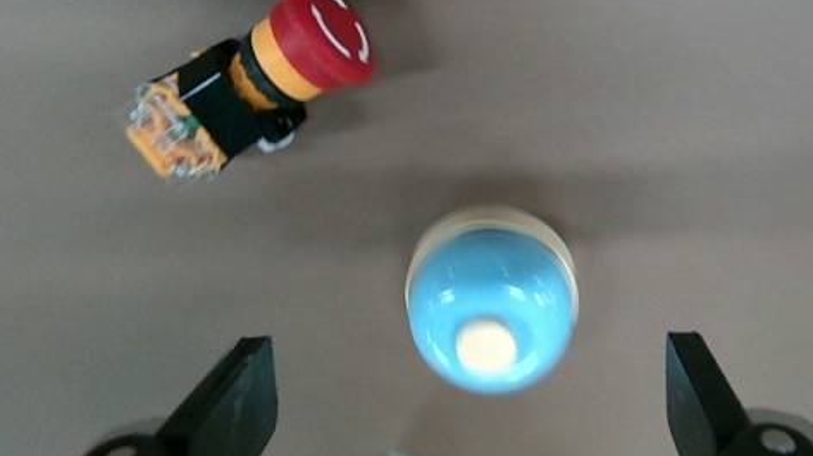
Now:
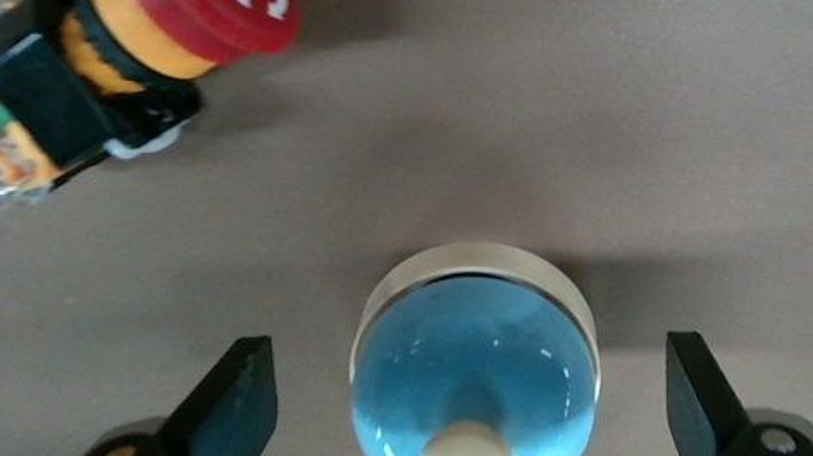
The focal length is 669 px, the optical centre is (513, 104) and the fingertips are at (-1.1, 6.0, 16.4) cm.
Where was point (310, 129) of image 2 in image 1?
[378, 130]
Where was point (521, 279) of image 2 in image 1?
[522, 232]
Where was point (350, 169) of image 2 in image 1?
[404, 157]
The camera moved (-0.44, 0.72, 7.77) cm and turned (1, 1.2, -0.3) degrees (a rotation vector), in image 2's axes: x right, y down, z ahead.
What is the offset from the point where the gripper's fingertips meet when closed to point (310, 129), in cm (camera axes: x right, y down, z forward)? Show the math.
Same point in image 1: (378, 130)
Lens distortion: small
With the camera's turn undone = (378, 130) rotated by (-1, -1.2, 0.3) degrees = (363, 141)
Parallax in x = 363 − 310 = 53 px
Pixels from centre = 363 − 513 = -150 px
Depth = (focal length × move right − pixels from centre × move ahead) / parallax = (669 × (-0.44) − (-150) × 7.77) / 53 = (-294.36 − (-1165.5)) / 53 = 871.14 / 53 = 16.4 cm
Right of the camera = (x − centre x) × depth / focal length = (310 − 513) × 16.4 / 669 = -5.0 cm
Down from the camera = (y − centre y) × depth / focal length = (129 − 104) × 16.4 / 669 = 0.6 cm
Offset = (right, down, depth) − fingertips = (-5.0, 0.6, 16.4) − (-1.1, 6.0, 16.4) = (-3.9, -5.4, 0.0) cm
Between the fingers? no
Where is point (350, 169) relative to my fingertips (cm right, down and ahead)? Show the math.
Same point in image 1: (404, 157)
Lens distortion: small
With the camera's turn undone = (404, 157) rotated by (-1, -1.2, 0.3) degrees = (389, 168)
Parallax in x = 389 − 350 = 39 px
Pixels from centre = 389 − 513 = -124 px
Depth = (focal length × move right − pixels from centre × move ahead) / parallax = (669 × (-0.44) − (-124) × 7.77) / 39 = (-294.36 − (-963.48)) / 39 = 669.12 / 39 = 17.2 cm
Right of the camera = (x − centre x) × depth / focal length = (350 − 513) × 17.2 / 669 = -4.2 cm
Down from the camera = (y − centre y) × depth / focal length = (169 − 104) × 17.2 / 669 = 1.7 cm
Offset = (right, down, depth) − fingertips = (-4.2, 1.7, 17.2) − (-1.1, 6.0, 16.4) = (-3.1, -4.3, 0.8) cm
Between the fingers? no
